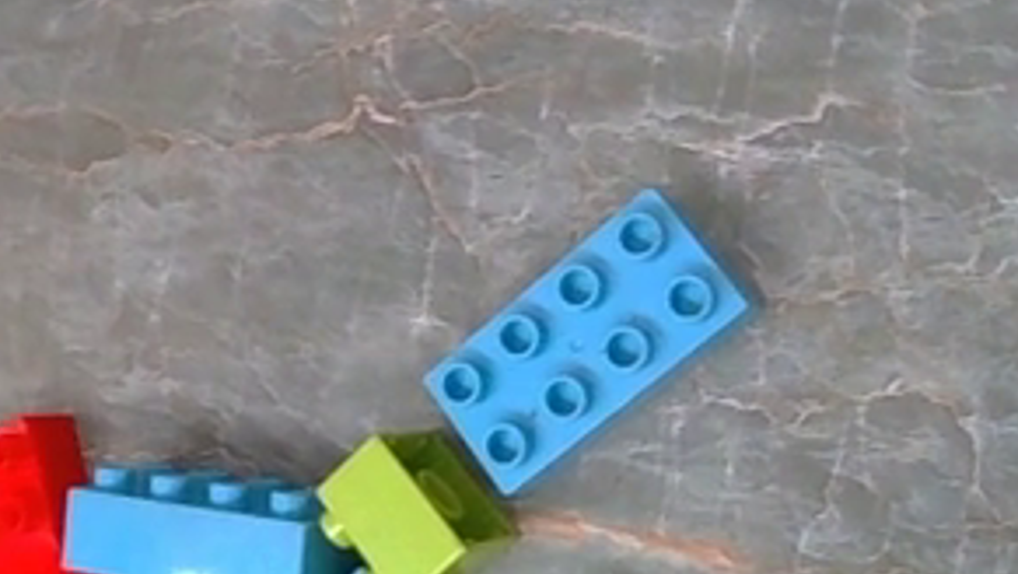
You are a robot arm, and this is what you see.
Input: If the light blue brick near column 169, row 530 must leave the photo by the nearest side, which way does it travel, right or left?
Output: left
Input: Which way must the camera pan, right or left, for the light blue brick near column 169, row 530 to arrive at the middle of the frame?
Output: left
